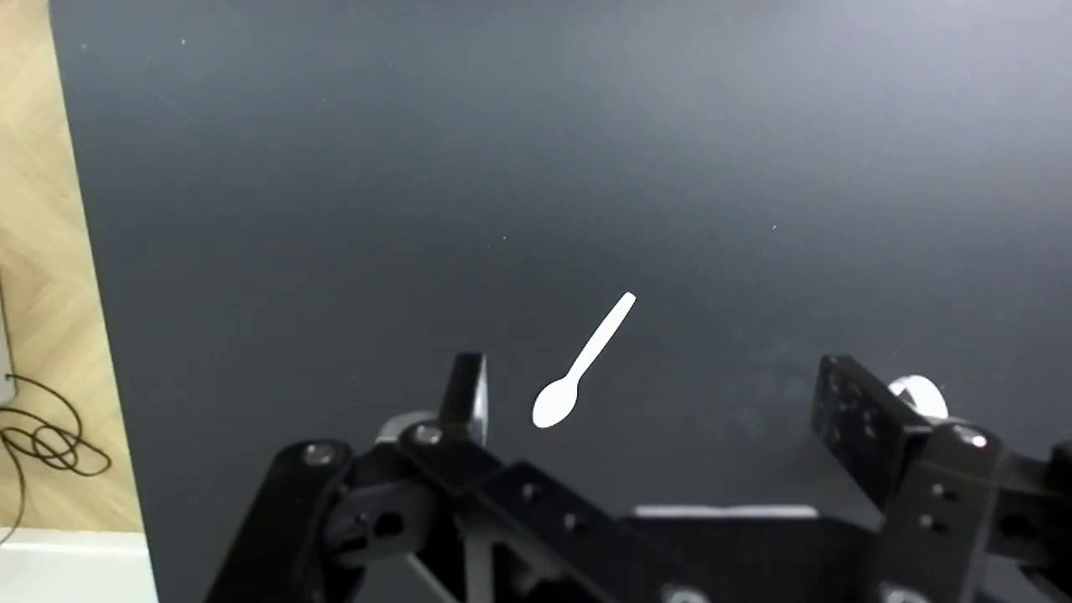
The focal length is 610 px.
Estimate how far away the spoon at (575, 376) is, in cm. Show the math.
True size ≈ 14.0 cm
Edge pixels: (536, 426), (632, 306)
Size in pixels = √((632 − 536)² + (426 − 306)²) = 154 px
Distance from the camera = focal length × true size / size in pixels = 610 × 14.0 / 154 = 55.5 cm
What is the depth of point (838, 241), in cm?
51.6
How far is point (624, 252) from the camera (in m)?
0.52
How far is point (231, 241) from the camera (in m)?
0.52
